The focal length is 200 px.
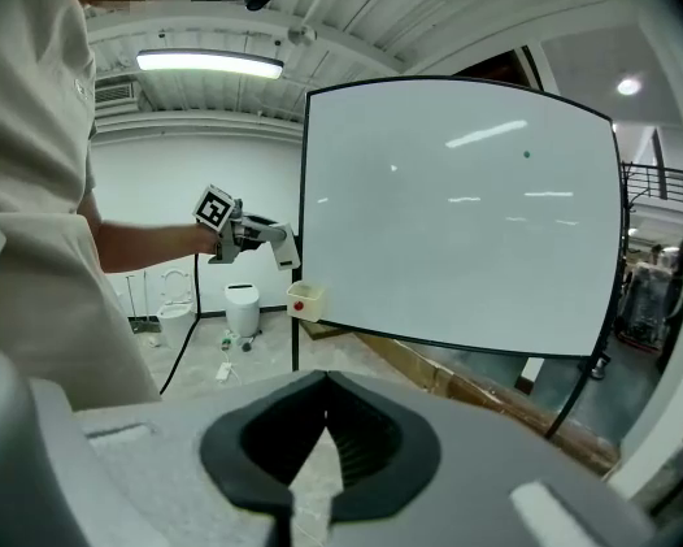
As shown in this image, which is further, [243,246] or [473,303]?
[473,303]

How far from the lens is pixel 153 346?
4.891 feet

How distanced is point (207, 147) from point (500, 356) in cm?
391.9

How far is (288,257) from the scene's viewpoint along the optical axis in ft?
1.460

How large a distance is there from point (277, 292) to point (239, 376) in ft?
5.040

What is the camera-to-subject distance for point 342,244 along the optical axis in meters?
0.665

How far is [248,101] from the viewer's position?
1898mm

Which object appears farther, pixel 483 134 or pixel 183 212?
pixel 183 212

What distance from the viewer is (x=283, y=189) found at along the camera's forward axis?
2649 mm

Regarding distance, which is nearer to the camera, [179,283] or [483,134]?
[483,134]

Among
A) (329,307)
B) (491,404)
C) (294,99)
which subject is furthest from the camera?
(294,99)

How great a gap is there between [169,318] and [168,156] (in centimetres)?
204.0

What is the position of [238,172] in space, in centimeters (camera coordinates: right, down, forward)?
(-137.6, -137.8, 227.3)

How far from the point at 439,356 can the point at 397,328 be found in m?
1.089

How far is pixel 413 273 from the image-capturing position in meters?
0.606

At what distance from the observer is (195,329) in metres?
1.995

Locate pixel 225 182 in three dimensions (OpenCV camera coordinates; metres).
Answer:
(-1.523, -1.215, 2.212)

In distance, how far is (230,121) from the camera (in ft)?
5.992

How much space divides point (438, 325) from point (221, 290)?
2.663 metres

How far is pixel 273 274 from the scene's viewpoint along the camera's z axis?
2.770 meters

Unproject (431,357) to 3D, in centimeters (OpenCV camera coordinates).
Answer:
(71.7, 66.1, 141.7)

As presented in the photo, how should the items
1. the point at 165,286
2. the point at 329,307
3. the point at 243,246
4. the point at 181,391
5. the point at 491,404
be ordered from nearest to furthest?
the point at 243,246, the point at 329,307, the point at 491,404, the point at 181,391, the point at 165,286

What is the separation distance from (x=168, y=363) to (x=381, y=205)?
2.170m
